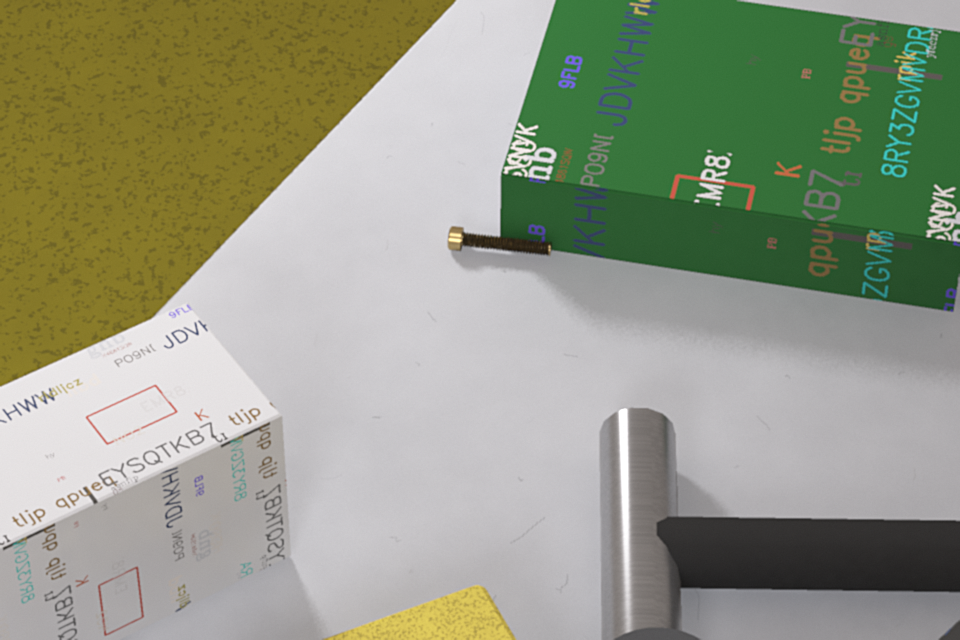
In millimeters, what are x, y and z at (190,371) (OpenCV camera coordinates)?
(-97, 17, 1081)

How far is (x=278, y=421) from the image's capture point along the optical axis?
1.07 meters

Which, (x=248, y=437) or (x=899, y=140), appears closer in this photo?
(x=248, y=437)

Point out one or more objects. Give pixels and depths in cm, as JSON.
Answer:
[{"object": "bolt", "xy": [495, 243], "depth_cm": 122.1}]

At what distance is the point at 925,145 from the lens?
1.22m

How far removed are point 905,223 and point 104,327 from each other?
1.24 m

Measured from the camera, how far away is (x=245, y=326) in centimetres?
119.8

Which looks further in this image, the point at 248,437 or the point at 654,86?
the point at 654,86

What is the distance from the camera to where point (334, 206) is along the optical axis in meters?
1.24

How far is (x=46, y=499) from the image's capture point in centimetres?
104.1

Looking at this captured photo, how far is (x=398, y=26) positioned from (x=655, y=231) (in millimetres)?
1402

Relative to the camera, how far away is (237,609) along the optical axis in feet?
3.62

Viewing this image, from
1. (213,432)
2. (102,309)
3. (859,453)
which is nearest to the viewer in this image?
(213,432)

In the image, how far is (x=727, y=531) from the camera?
1095mm

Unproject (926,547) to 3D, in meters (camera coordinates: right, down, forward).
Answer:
(0.151, 0.077, 1.092)

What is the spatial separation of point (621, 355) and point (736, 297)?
5.3cm

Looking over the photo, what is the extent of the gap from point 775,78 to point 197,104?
4.350 feet

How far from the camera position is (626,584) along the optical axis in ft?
3.54
